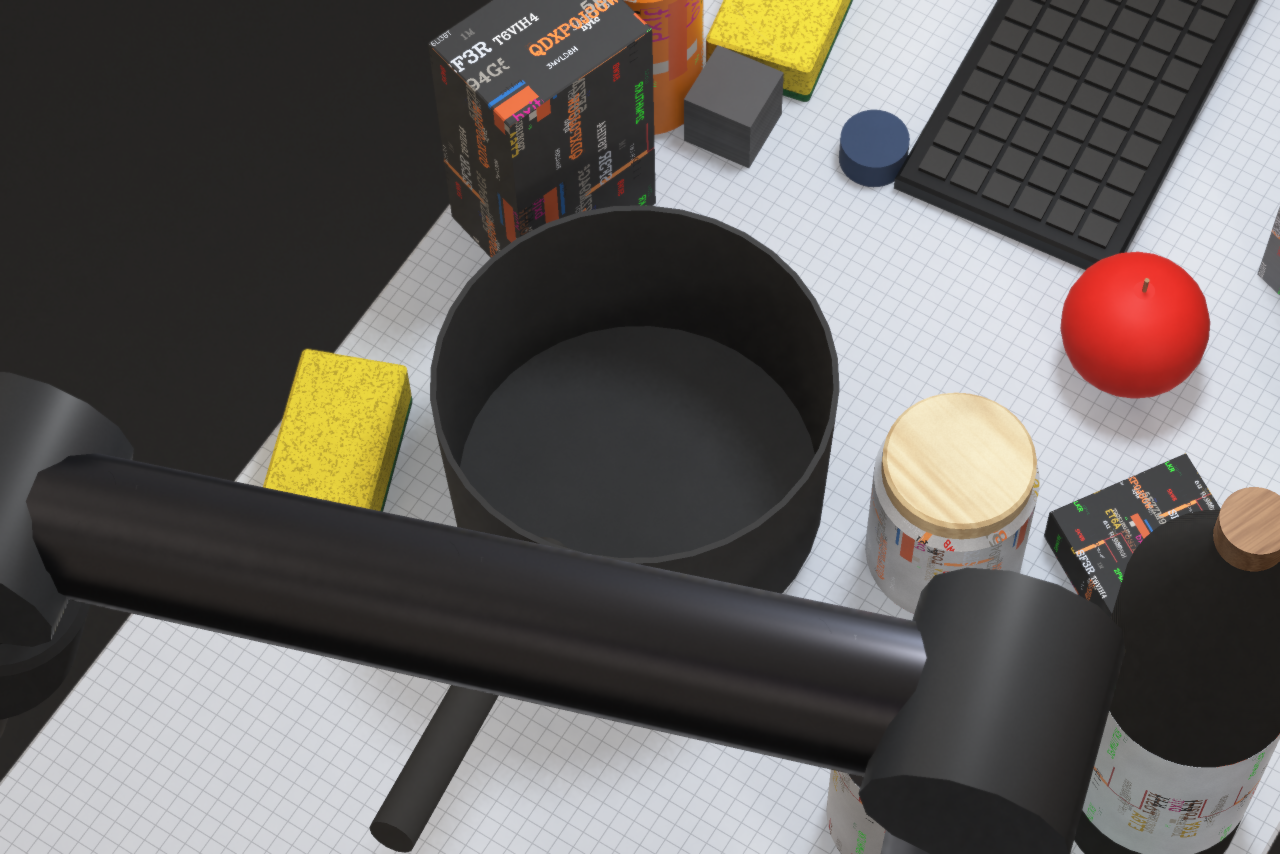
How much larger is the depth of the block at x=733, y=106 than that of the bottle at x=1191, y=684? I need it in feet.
1.2 feet
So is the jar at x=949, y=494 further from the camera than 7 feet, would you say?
No
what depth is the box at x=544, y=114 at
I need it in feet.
4.8 feet
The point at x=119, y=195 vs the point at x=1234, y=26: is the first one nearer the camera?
No
